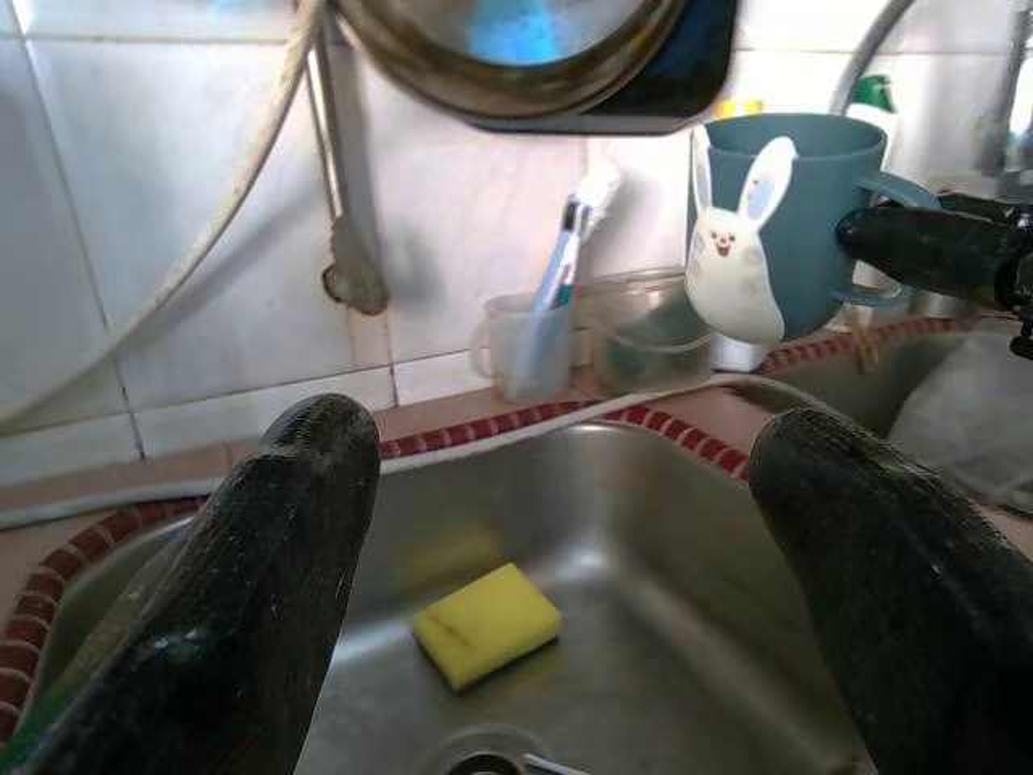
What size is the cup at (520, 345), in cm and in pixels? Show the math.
True size ≈ 9.0 cm
Edge pixels: (520, 294), (520, 402)
Size in pixels = 402 - 294 = 108 px
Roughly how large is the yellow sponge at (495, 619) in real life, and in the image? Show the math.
True size ≈ 9.4 cm
Edge pixels: (432, 655), (540, 595)
Size in pixels = √((540 - 432)² + (655 - 595)²) = 124 px
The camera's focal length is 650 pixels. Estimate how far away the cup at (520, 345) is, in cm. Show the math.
Distance from the camera = focal length × true size / size in pixels = 650 × 9.0 / 108 = 54.2 cm
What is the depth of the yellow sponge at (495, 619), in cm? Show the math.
Distance from the camera = focal length × true size / size in pixels = 650 × 9.4 / 124 = 49.3 cm
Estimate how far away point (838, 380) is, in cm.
65.8
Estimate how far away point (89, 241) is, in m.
0.42
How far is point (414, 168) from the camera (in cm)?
49.6
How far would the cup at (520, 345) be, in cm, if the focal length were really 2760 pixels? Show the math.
Distance from the camera = focal length × true size / size in pixels = 2760 × 9.0 / 108 = 230.0 cm
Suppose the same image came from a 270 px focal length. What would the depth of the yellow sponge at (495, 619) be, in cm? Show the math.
Distance from the camera = focal length × true size / size in pixels = 270 × 9.4 / 124 = 20.5 cm
